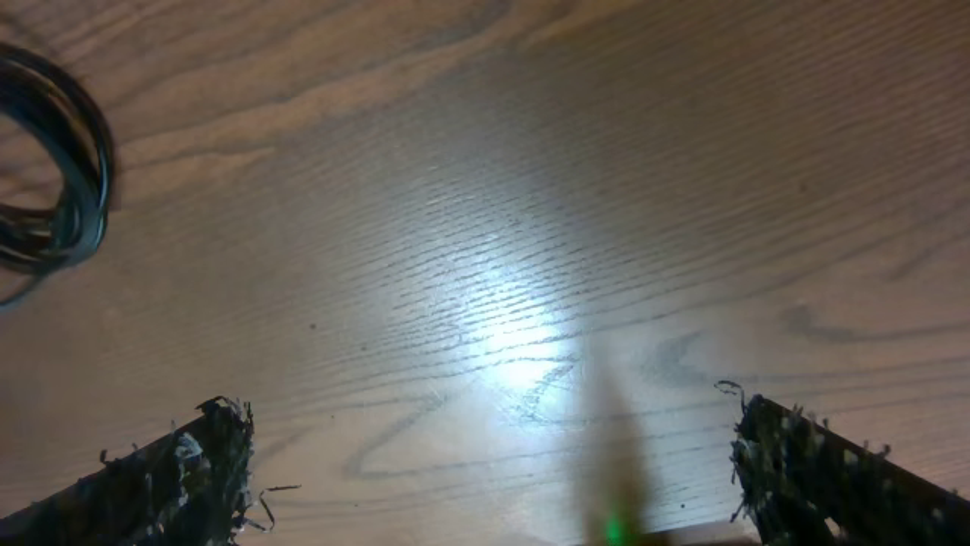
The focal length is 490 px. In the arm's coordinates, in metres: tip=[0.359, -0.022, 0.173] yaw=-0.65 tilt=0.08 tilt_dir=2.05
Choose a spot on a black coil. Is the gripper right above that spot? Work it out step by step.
Black coil: at (52, 235)
Where the gripper would land: (507, 204)
Gap right in the picture ≈ -0.271 m
Gap up in the picture ≈ -0.025 m
Picture right, in the arm's axes = (cos(yaw), sin(yaw)) = (cos(-0.65), sin(-0.65)) = (0.796, -0.605)
Picture up, in the arm's axes = (-sin(yaw), cos(yaw)) = (0.605, 0.796)
Move = gap right * picture right + gap up * picture up = -0.271 * (0.796, -0.605) + (-0.025) * (0.605, 0.796) = (-0.231, 0.144) m
Goal = tip + move = (0.359, -0.022) + (-0.231, 0.144) = (0.128, 0.122) m
Length of the move = sqrt((-0.231)^2 + 0.144^2) = 0.272 m
Lined up (within 0.02 m)? 0.272 >= 0.02, so no
